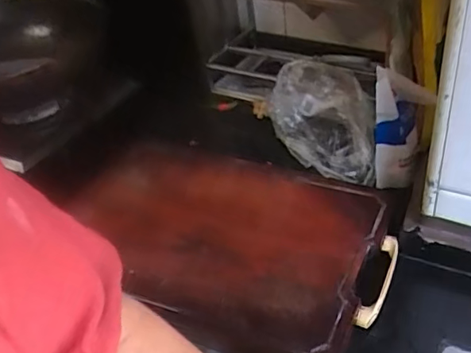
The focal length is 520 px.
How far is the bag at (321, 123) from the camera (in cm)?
71.6
